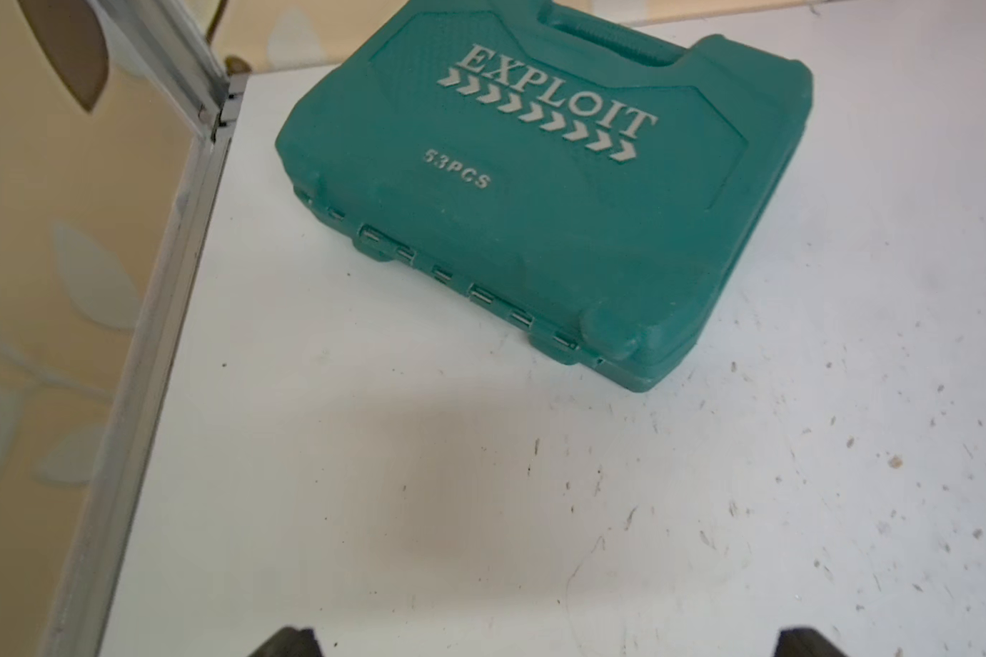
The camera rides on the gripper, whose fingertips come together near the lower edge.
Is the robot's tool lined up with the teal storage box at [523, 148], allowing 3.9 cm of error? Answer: Nope.
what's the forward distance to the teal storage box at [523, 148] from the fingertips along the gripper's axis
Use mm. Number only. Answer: 199
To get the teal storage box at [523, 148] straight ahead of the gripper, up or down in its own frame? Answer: up
